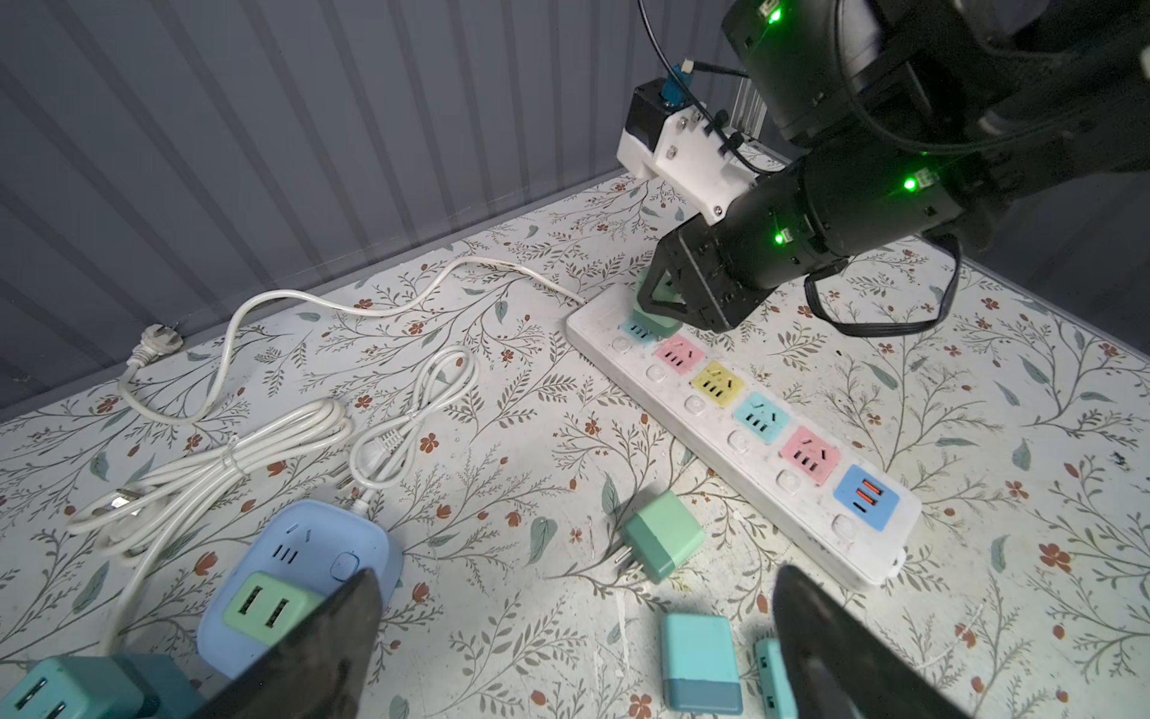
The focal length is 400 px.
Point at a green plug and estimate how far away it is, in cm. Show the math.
Location: (665, 535)
Edge pixels: (633, 559), (690, 513)
Size in pixels = sqrt((690 - 633)^2 + (559 - 513)^2) = 73 px
Actual size: about 5.0 cm
Depth = focal length * actual size / size in pixels = 400 * 5.0 / 73 = 27.4 cm
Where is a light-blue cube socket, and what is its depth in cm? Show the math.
Location: (701, 667)
Edge pixels: (662, 665), (736, 663)
Size in pixels = sqrt((736 - 662)^2 + (665 - 663)^2) = 74 px
Actual size: about 4.4 cm
Depth = focal length * actual size / size in pixels = 400 * 4.4 / 74 = 23.8 cm
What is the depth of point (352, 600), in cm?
8.3
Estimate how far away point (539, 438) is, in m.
0.353
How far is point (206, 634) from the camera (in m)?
0.248
